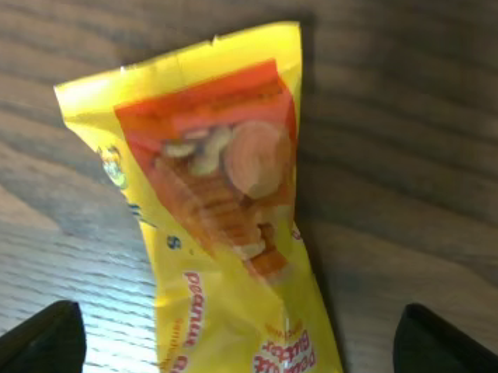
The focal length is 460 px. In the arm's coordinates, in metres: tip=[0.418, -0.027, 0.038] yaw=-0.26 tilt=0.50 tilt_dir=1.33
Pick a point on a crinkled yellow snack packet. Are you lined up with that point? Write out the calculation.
Crinkled yellow snack packet: pixel (184, 118)
Spot straight below the gripper: (233, 301)
Offset right in the image ~ -0.013 m
Offset up in the image ~ 0.046 m
Image right, in the arm's axes = (cos(yaw), sin(yaw)) = (cos(-0.26), sin(-0.26)) = (0.966, -0.257)
Image up, in the arm's axes = (-sin(yaw), cos(yaw)) = (0.257, 0.966)
Move = offset right * image right + offset up * image up = -0.013 * (0.966, -0.257) + 0.046 * (0.257, 0.966) = (-0.001, 0.048) m
Goal = tip + move = (0.418, -0.027) + (-0.001, 0.048) = (0.417, 0.021) m
Length of the move = sqrt((-0.001)**2 + 0.048**2) = 0.048 m
Lined up (within 0.02 m)? 0.048 >= 0.02, so no
